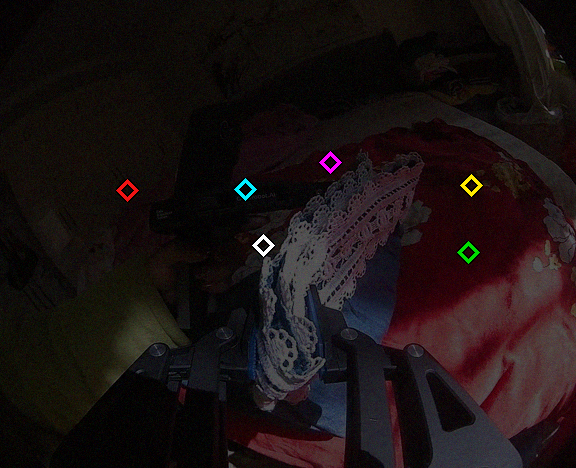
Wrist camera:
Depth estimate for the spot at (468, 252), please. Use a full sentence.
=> From where the picture was taken, the spot at (468, 252) is about 7.4 inches away.
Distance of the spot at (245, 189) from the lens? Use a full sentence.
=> Measured from the camera, the spot at (245, 189) is 5.5 inches away.
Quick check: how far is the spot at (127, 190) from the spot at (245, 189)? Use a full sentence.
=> The estimated distance from the spot at (245, 189) to the spot at (127, 190) is 101.1 inches.
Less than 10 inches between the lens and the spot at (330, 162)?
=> no
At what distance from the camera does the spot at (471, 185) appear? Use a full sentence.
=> From the viewpoint of this photo, the spot at (471, 185) is 9.6 inches away.
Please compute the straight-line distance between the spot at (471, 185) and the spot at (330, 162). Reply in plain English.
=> Straight-line distance, the spot at (471, 185) to the spot at (330, 162): 17.6 inches.
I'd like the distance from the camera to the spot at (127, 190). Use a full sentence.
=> The camera is separated from the spot at (127, 190) by 77.6 inches.
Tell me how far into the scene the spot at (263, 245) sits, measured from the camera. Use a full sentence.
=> Along the camera's viewing axis, the spot at (263, 245) is 17.0 inches out.
